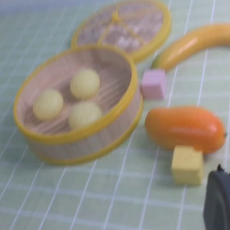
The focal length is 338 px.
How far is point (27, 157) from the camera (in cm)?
56.5
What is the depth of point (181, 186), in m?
0.44
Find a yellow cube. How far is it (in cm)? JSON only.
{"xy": [186, 165], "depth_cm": 41.8}
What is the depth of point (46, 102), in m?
0.55
